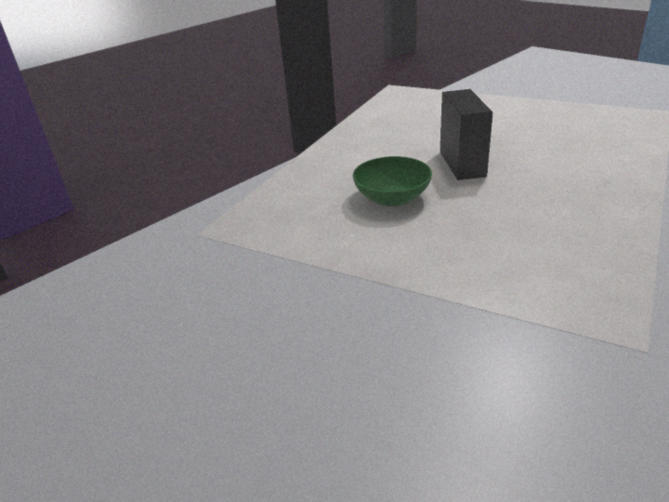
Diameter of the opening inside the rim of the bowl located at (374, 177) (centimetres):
8.4
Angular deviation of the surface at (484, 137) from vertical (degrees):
0
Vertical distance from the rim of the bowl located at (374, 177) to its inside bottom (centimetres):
2.8
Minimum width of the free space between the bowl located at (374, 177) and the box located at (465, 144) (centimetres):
4.2
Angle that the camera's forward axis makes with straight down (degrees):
56
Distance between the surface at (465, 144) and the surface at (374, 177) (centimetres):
10.9
